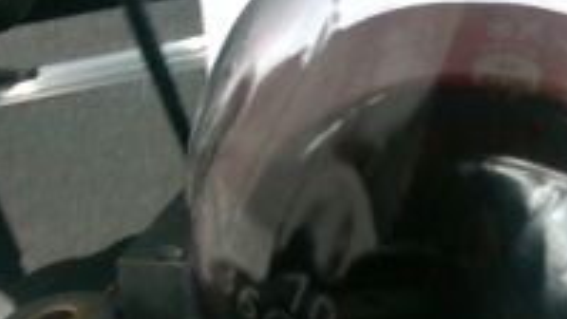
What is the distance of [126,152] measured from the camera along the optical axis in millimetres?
1248

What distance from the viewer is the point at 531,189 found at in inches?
2.28

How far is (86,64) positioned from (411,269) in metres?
1.489

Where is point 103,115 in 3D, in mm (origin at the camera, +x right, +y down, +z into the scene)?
(-349, -89, 1333)

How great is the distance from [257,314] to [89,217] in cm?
113.6

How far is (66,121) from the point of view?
1344 millimetres

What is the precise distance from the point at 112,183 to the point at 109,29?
49.1 cm

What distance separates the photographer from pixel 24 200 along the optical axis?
3.982 ft

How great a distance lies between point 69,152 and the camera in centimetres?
128.1

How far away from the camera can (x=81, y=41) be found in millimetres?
1524

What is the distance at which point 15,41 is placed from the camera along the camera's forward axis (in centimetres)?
157.7

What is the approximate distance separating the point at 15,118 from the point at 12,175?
169 mm

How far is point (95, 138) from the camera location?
4.235 ft

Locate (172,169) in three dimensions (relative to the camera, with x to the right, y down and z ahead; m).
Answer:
(-0.195, 0.018, 1.191)

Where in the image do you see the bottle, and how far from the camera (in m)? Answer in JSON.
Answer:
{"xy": [500, 240], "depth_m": 0.058}
